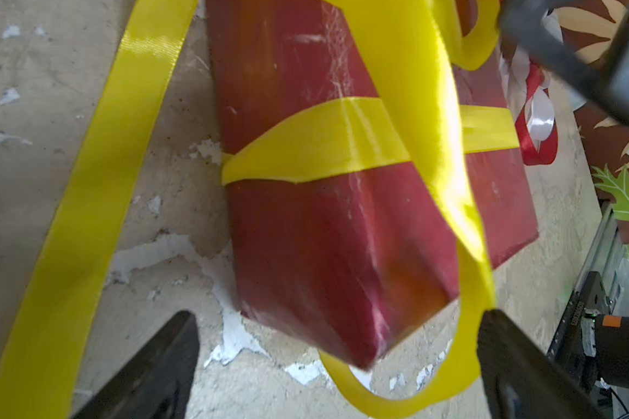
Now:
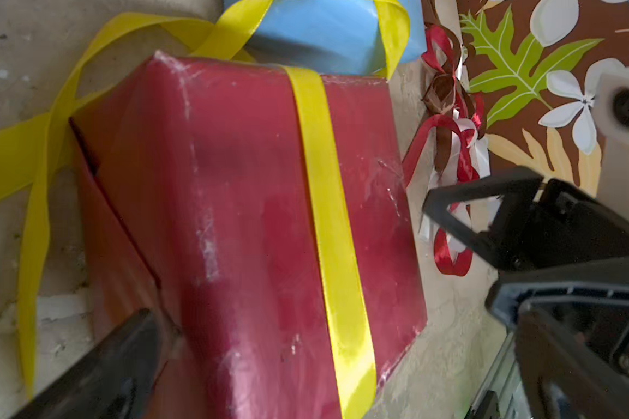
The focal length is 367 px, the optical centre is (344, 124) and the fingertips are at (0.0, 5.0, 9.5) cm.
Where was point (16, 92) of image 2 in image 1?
[35, 48]
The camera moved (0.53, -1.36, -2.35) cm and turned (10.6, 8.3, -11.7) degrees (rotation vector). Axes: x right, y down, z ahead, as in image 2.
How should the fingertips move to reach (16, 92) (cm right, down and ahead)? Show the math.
Same point in image 1: (35, 48)
Lens distortion: small
Without the rotation = (35, 48) rotated by (-10.6, -8.3, 11.7) degrees = (-35, 38)
Parallax in y = 38 - 92 = -54 px
Pixels from centre = 38 - 124 = -86 px
Depth = (focal length * move down - pixels from centre * move ahead) / parallax = (367 * (-1.36) - (-86) * (-2.35)) / (-54) = (-499.12 - 202.1) / (-54) = -701.22 / (-54) = 13.0 cm
Right of the camera = (x - centre x) * depth / focal length = (16 - 344) * 13.0 / 367 = -11.6 cm
Down from the camera = (y - centre y) * depth / focal length = (92 - 124) * 13.0 / 367 = -1.1 cm
Offset = (right, down, depth) - fingertips = (-11.6, -1.1, 13.0) - (0.0, 5.0, 9.5) = (-11.6, -6.1, 3.5) cm
Would closing now pinch that exact spot? no
